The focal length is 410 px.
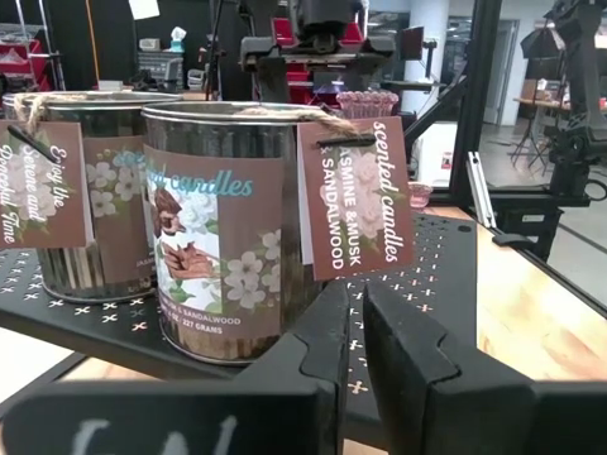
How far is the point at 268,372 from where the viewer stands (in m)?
0.061

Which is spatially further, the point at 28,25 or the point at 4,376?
the point at 28,25

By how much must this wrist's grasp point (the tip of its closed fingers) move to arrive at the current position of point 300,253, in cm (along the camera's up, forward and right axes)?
(1.1, 3.7, -1.6)

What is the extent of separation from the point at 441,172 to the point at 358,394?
77.9 cm

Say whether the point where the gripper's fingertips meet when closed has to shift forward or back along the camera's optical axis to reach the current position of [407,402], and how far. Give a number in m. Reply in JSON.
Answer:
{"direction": "back", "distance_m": 0.039}

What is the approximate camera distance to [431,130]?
83.0 cm

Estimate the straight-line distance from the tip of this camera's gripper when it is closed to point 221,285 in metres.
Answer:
0.055

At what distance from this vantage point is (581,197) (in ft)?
2.739

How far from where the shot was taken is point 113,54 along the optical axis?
4.092m

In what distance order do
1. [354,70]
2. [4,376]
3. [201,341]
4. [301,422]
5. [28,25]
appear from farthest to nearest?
[28,25] → [354,70] → [4,376] → [201,341] → [301,422]

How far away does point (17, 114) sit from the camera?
0.164 metres

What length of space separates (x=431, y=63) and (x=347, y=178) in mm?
4667

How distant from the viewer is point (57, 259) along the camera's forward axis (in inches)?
7.40

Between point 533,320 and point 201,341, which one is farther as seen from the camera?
point 533,320

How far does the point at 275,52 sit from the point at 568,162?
2.244 feet

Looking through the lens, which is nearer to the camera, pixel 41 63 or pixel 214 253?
pixel 214 253

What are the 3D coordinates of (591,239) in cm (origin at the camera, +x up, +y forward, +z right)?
(-8.6, 281.7, 205.9)

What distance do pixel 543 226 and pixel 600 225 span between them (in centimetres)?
287.7

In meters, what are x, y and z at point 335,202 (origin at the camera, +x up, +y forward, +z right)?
(0.008, 0.131, 0.010)

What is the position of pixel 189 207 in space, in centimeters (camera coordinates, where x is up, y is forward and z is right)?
(0.6, 13.7, -3.8)

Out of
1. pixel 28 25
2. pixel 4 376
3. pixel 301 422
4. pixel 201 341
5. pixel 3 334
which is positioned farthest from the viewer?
pixel 28 25

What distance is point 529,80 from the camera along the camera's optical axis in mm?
4300

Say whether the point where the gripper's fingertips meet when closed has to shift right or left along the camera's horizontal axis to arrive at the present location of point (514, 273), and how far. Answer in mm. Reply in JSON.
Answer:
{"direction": "right", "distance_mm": 266}

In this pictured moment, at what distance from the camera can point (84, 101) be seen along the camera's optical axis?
0.174m

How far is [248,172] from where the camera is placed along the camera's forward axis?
130 millimetres

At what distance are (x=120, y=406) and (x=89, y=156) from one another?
0.527 feet

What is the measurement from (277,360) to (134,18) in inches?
185.70
